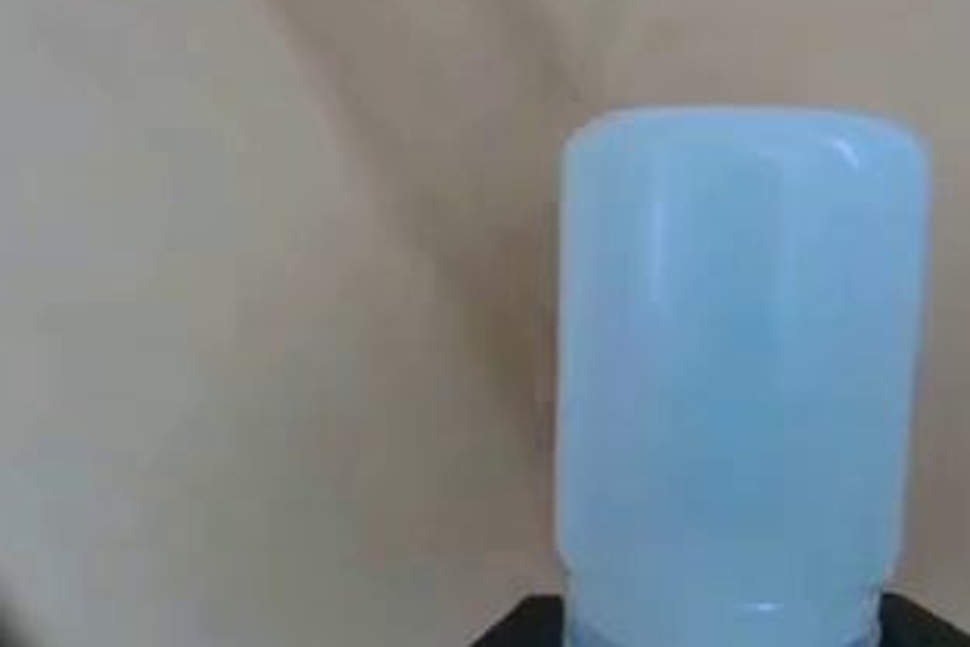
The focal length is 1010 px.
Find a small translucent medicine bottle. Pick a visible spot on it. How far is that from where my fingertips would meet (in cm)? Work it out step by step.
Where the fingertips would meet: at (727, 632), depth ~ 10.9 cm
Small translucent medicine bottle: at (747, 371), depth ~ 8.9 cm
Forward = object depth - fingertip depth = 8.9 - 10.9 = -2.0 cm
Right of the fingertips ~ 0.0 cm
Down from the fingertips ~ -2.6 cm
Straight-line distance = sqrt(forward**2 + right**2 + down**2) = sqrt((-2.0)**2 + 0.0**2 + (-2.6)**2) = 3.3 cm
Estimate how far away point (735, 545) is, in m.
0.091
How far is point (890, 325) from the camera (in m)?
0.094
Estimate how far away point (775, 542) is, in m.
0.092
